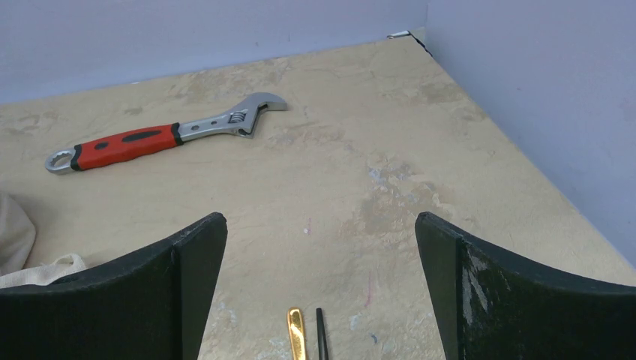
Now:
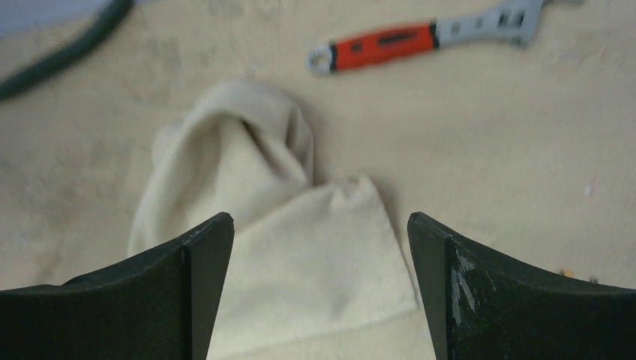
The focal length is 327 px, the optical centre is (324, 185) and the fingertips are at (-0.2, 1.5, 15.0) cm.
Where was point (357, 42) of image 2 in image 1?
[102, 140]
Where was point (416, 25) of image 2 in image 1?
[161, 126]
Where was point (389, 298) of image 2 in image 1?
out of view
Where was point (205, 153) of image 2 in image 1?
out of view
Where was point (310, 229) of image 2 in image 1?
out of view
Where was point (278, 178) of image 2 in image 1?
out of view
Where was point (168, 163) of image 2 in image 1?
out of view
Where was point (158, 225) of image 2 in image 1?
out of view
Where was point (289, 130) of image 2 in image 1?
out of view
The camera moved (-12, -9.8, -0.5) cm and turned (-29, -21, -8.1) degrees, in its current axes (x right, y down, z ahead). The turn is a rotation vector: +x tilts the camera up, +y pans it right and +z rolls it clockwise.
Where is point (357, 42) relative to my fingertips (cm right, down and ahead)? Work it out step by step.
Same point in image 1: (102, 140)
Lens distortion: small
Corrected for the turn = (102, 140) rotated by (29, 21, 8.1) degrees = (239, -61)
Shift in x = 239 - 357 = -118 px
Pixels from centre = 239 - 324 = -85 px
Depth = (focal length * move right - pixels from centre * move ahead) / shift = (327 * (-12) - (-85) * (-0.5)) / (-118) = (-3924 - 42.5) / (-118) = -3966.5 / (-118) = 33.6 cm
Right of the camera = (x - centre x) * depth / focal length = (357 - 324) * 33.6 / 327 = 3.4 cm
Down from the camera = (y - centre y) * depth / focal length = (42 - 185) * 33.6 / 327 = -14.7 cm
From the fingertips = (right, down, depth) - fingertips = (3.4, -14.7, 33.6) - (-0.2, 1.5, 15.0) = (3.6, -16.2, 18.6) cm
Would closing now pinch that exact spot? no
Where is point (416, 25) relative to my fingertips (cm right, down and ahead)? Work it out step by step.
Same point in image 1: (161, 126)
Lens distortion: small
Corrected for the turn = (161, 126) rotated by (29, 21, 8.1) degrees = (295, -82)
Shift in x = 295 - 416 = -121 px
Pixels from centre = 295 - 324 = -29 px
Depth = (focal length * move right - pixels from centre * move ahead) / shift = (327 * (-12) - (-29) * (-0.5)) / (-121) = (-3924 - 14.5) / (-121) = -3938.5 / (-121) = 32.5 cm
Right of the camera ~ 9.3 cm
Down from the camera ~ -16.1 cm
From the fingertips = (right, down, depth) - fingertips = (9.3, -16.1, 32.5) - (-0.2, 1.5, 15.0) = (9.5, -17.6, 17.5) cm
Would closing now pinch that exact spot? no
